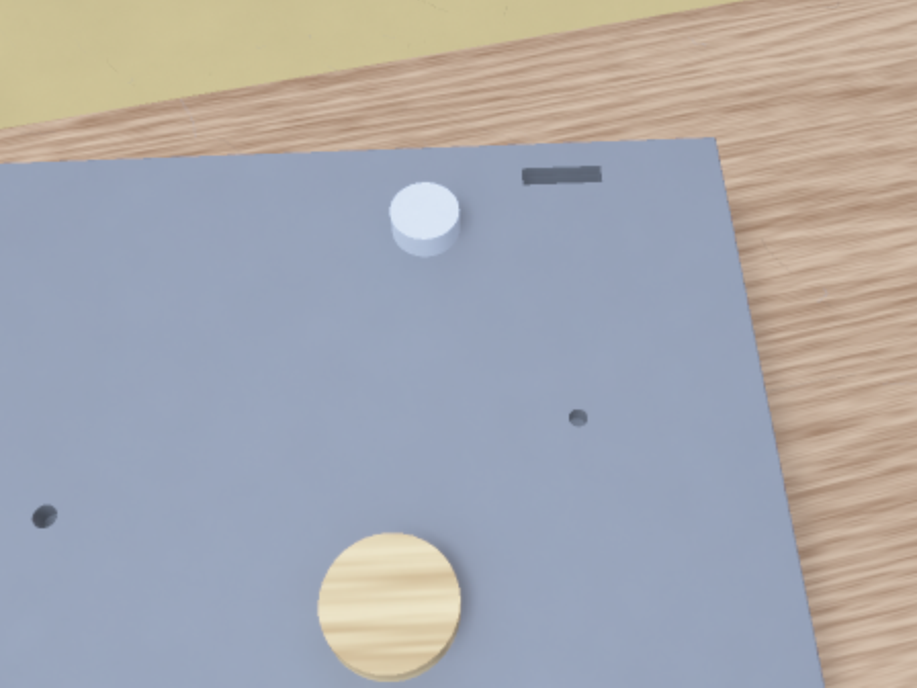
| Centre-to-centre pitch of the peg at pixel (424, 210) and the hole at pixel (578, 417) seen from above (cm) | 6 |
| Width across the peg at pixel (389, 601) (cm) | 3 |
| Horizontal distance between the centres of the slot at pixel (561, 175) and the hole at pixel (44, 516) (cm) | 14 |
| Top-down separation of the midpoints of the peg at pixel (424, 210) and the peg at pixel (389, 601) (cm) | 9 |
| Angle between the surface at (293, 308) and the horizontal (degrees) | 0 |
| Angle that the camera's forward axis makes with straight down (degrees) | 28 |
